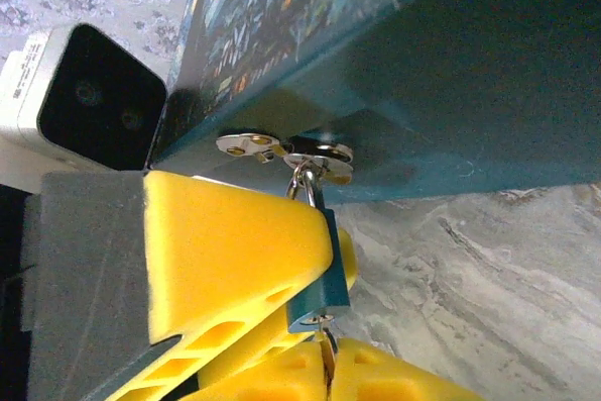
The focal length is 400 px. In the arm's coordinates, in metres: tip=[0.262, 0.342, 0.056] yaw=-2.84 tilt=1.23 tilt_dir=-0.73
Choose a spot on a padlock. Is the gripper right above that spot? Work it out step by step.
Padlock: pixel (324, 299)
Spot straight below the gripper: (328, 362)
Error right in the picture ~ 0.014 m
Error up in the picture ~ 0.010 m
Picture right, in the arm's axes = (cos(yaw), sin(yaw)) = (cos(-2.84), sin(-2.84)) = (-0.955, -0.297)
Picture up, in the arm's axes = (-sin(yaw), cos(yaw)) = (0.297, -0.955)
Move = error right * picture right + error up * picture up = 0.014 * (-0.955, -0.297) + 0.010 * (0.297, -0.955) = (-0.010, -0.014) m
Goal = tip + move = (0.262, 0.342) + (-0.010, -0.014) = (0.252, 0.328) m
Length of the move = sqrt((-0.010)**2 + (-0.014)**2) = 0.017 m
Lined up (within 0.02 m)? 0.017 < 0.02, so yes
